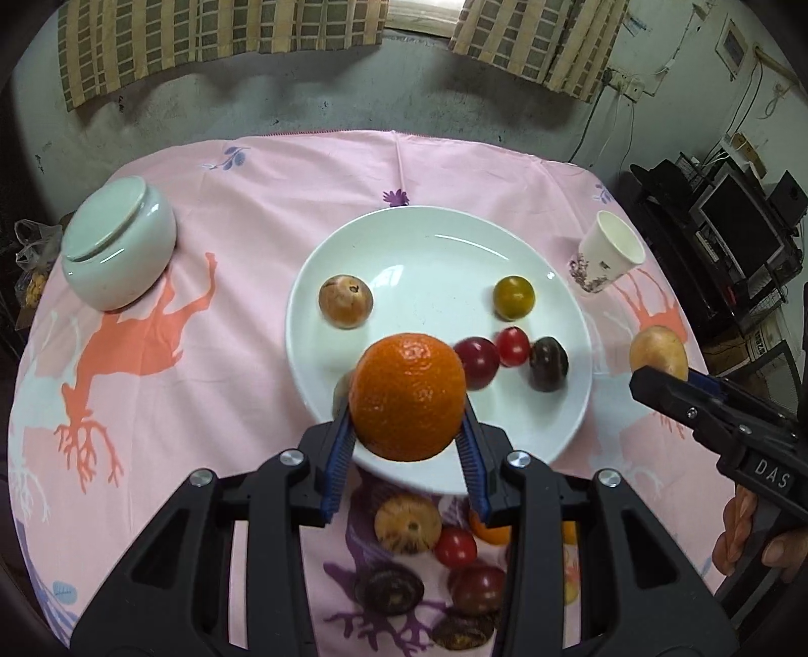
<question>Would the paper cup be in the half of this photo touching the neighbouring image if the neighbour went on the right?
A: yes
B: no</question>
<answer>A: yes</answer>
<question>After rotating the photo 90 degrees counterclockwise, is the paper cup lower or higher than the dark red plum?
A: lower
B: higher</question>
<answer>B: higher</answer>
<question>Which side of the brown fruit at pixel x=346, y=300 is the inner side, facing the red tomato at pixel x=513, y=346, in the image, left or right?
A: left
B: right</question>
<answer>B: right</answer>
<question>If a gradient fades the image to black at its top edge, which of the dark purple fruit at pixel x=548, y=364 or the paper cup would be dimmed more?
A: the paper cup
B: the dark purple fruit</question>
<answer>A: the paper cup</answer>
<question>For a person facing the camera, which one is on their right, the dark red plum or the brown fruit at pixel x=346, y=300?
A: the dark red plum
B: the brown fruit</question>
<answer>B: the brown fruit</answer>
